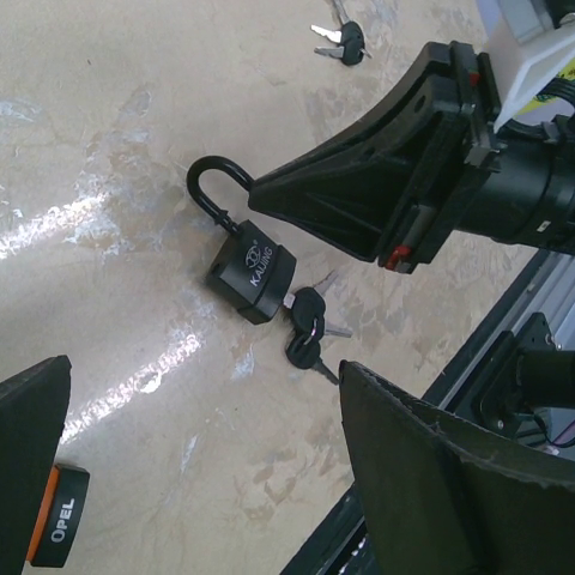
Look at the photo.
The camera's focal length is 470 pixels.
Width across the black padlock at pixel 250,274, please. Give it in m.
0.053 metres
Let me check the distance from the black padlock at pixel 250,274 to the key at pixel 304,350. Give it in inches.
3.3 inches
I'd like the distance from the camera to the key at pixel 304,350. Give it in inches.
13.8 inches
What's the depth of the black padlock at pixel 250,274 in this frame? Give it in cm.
30.3 centimetres
